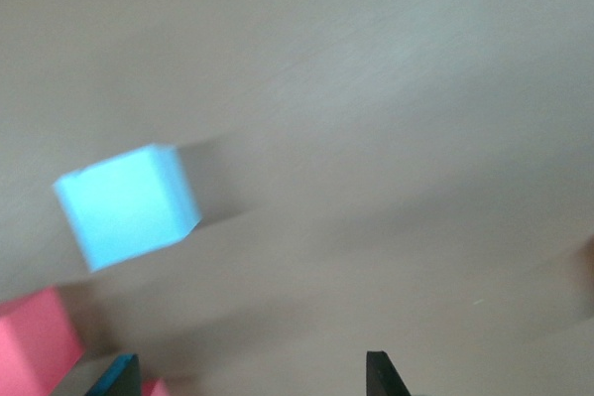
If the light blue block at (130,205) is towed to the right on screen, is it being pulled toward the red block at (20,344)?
no

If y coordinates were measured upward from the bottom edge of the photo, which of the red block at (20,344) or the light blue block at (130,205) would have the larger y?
the light blue block

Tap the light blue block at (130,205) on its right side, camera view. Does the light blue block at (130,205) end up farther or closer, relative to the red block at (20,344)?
closer

